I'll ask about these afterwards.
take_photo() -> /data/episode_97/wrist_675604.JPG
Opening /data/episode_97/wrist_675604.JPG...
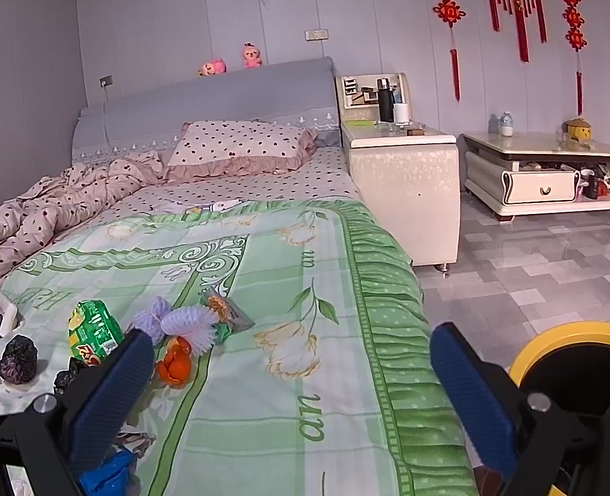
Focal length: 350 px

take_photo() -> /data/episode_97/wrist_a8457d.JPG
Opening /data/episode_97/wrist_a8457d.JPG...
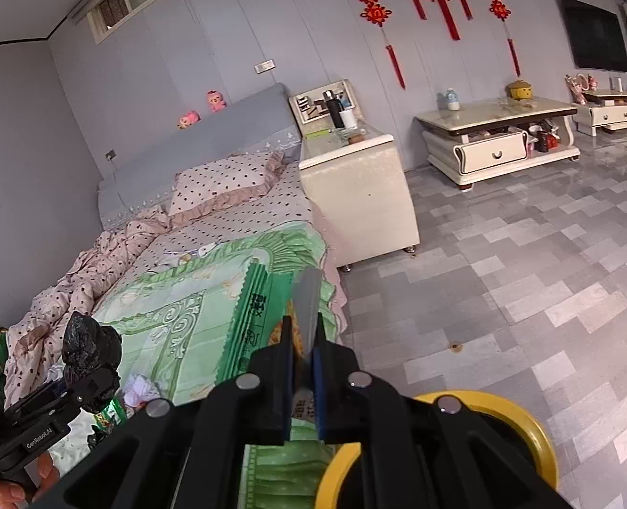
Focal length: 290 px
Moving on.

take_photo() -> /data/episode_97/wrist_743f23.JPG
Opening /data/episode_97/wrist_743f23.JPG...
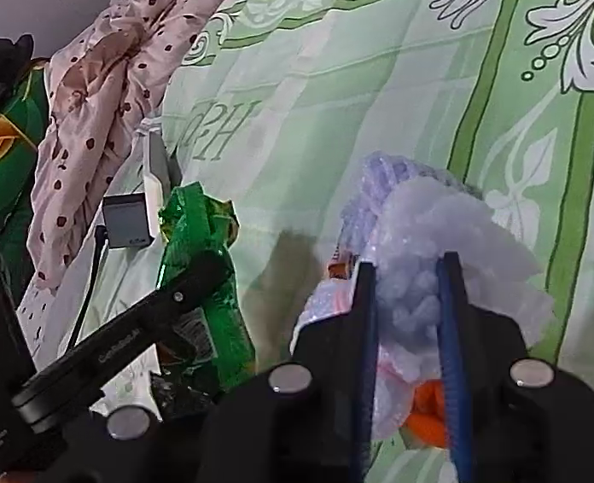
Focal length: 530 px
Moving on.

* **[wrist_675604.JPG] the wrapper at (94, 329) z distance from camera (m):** 0.42
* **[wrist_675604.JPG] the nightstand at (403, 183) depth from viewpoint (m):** 1.33
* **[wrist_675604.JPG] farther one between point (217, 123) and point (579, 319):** point (217, 123)
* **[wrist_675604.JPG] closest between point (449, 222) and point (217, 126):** point (449, 222)
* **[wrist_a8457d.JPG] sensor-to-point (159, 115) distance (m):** 2.08
